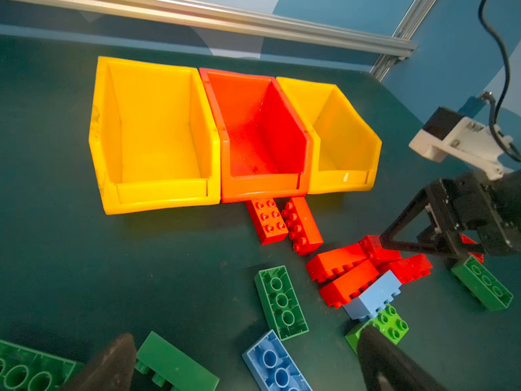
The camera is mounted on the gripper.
<question>Which way do you tap the blue brick seen at [275, 365], right or left in this view, to open the gap between it and the green brick seen at [175, 365]?</question>
<answer>Right.</answer>
<question>Which direction in the camera image, left or right, would you advise sending the gripper so it ends up farther from the green brick seen at [175, 365]?</question>
<answer>Right.</answer>
